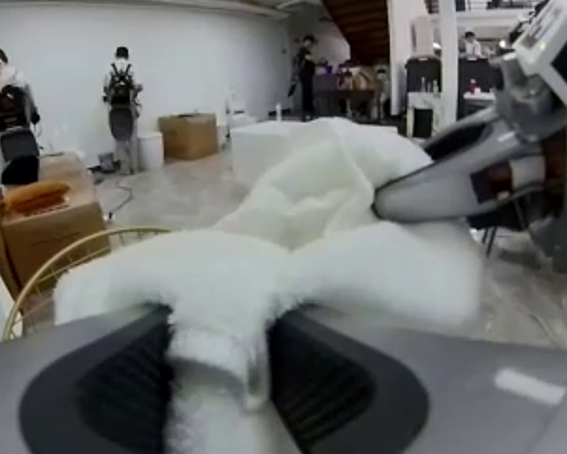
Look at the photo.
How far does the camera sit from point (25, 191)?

113 centimeters.

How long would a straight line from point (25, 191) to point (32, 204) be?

9 centimeters.

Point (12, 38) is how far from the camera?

175 centimeters.

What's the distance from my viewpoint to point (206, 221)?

208 centimeters.

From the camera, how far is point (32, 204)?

115 centimeters.

